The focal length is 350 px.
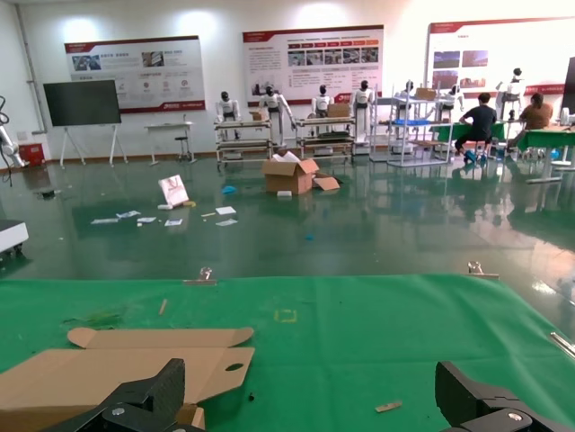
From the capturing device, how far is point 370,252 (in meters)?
2.982

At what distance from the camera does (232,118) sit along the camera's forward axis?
23.860ft

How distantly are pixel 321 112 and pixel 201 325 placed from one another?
6961 millimetres

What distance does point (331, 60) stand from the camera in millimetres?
7129

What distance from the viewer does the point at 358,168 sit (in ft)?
20.400

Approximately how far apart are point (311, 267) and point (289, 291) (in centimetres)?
202.4

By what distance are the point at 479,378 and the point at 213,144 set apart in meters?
7.725

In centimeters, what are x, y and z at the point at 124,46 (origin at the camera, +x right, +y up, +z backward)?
(-330.9, 344.2, -698.7)

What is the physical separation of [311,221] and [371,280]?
9.732ft

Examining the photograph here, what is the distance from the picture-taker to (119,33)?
691.9 cm

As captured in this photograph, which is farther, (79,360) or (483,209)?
(483,209)

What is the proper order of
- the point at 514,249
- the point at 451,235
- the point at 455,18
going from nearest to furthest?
1. the point at 514,249
2. the point at 451,235
3. the point at 455,18

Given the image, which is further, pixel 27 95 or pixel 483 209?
pixel 27 95

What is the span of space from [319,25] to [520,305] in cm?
749.0

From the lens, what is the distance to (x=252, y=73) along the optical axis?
24.088ft

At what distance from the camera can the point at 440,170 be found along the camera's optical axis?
6033mm

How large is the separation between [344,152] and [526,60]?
12.435 feet

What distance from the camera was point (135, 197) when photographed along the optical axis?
4.717 meters

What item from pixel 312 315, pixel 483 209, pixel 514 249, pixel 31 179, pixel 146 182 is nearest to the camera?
pixel 312 315

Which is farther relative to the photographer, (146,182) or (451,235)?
(146,182)

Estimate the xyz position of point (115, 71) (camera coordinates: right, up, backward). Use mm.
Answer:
(-3538, 2980, -7093)

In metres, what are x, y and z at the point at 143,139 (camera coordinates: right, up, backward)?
(-3.119, 1.669, -7.481)

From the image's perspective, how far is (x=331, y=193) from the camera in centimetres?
483.9
